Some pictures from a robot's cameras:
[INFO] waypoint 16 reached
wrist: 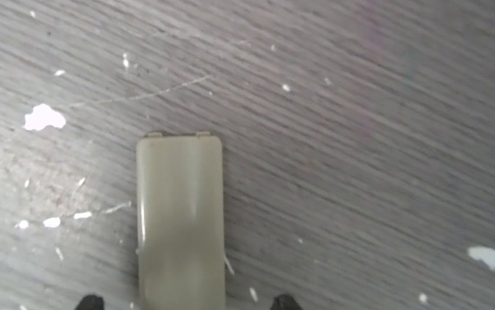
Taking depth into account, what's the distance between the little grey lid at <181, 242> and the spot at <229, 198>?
Estimated: 1.8cm.
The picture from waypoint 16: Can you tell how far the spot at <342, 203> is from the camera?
I'd estimate 11.9cm.
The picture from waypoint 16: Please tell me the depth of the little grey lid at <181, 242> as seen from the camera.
I'd estimate 10.7cm.
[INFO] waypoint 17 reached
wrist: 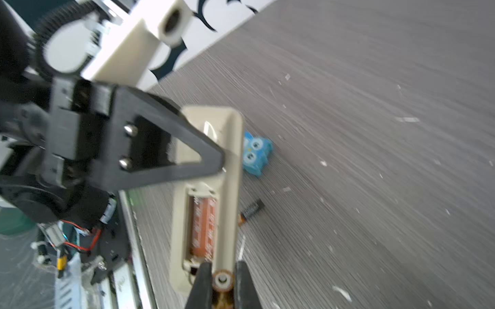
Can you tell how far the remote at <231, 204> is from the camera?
16.1cm from the camera.
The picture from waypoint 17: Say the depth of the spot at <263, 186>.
31.4cm or so.
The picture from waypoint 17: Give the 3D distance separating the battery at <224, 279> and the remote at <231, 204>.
Around 7.4cm.
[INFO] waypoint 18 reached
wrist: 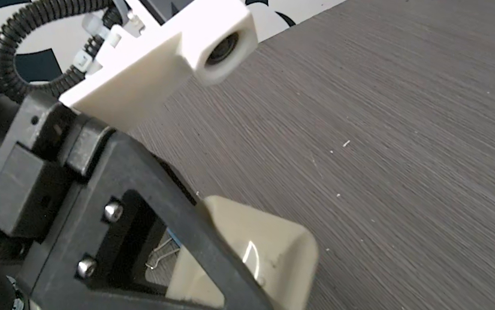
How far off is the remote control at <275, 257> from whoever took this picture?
Roughly 14.9cm from the viewpoint.
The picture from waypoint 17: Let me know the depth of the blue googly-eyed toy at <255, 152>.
Depth: 32.3cm.
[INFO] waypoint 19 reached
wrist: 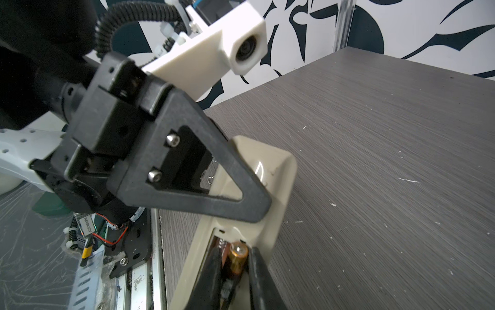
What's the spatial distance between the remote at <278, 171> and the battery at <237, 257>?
Around 4.9cm.
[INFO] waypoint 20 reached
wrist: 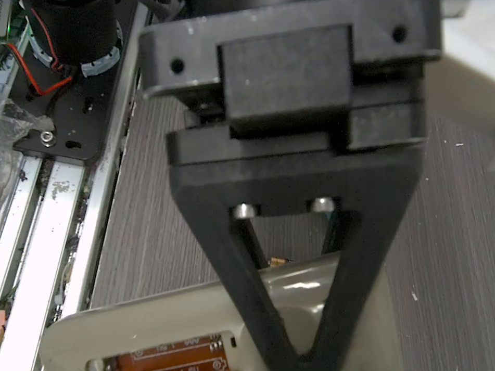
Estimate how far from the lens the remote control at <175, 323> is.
The camera is 12.0cm from the remote control at <175, 323>.
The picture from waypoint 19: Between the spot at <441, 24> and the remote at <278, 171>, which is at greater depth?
The spot at <441, 24> is further away.
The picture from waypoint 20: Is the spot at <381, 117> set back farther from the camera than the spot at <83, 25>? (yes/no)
no
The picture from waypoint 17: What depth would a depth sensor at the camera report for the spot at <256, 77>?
Maybe 44.1cm.
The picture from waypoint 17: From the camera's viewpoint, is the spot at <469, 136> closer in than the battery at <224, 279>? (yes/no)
no
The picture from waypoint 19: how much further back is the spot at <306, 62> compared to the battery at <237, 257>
About 56.9cm.
